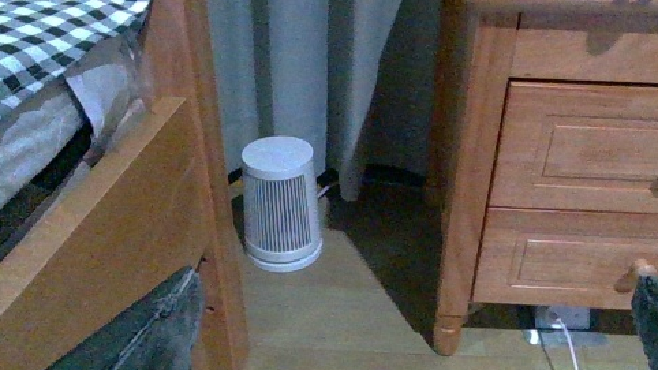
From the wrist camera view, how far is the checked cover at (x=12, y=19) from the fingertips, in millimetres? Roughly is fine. Approximately 350mm.
